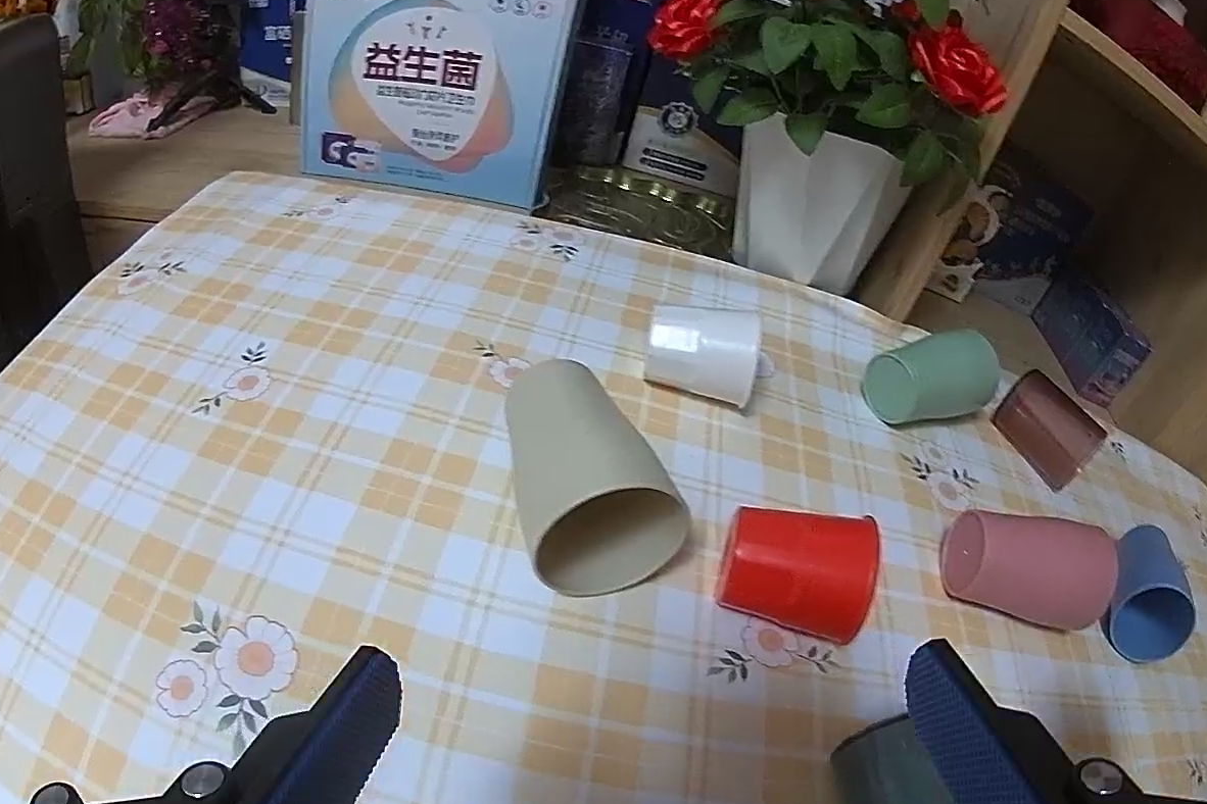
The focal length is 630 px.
Does the red cup at column 792, row 569 span more than 10 cm in width? True or false?
False.

is the pink cup at column 1036, row 569 left or right of the red cup at column 792, row 569 in this picture?
Right.

Which direction, right or left, would a robot push the grey cup at column 605, row 518 to get it to the pink cup at column 1036, row 569?
Right.

